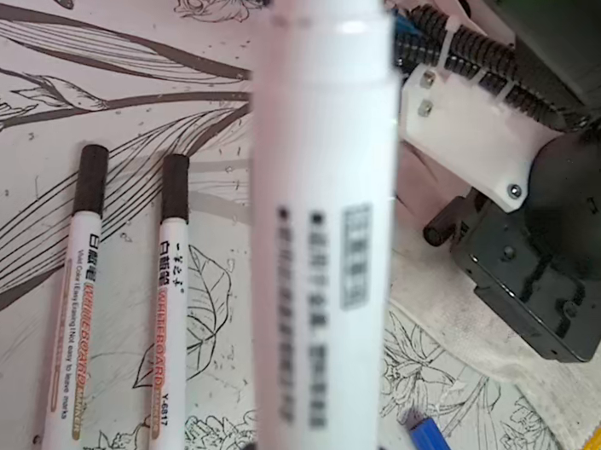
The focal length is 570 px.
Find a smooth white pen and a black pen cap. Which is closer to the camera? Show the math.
Smooth white pen: pixel (323, 74), depth ≈ 4.7 cm
Black pen cap: pixel (96, 159), depth ≈ 27.8 cm
Compare the depths: 4.7 < 27.8
Answer: smooth white pen
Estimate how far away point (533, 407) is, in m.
0.30
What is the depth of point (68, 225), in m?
0.27
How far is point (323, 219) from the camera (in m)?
0.05
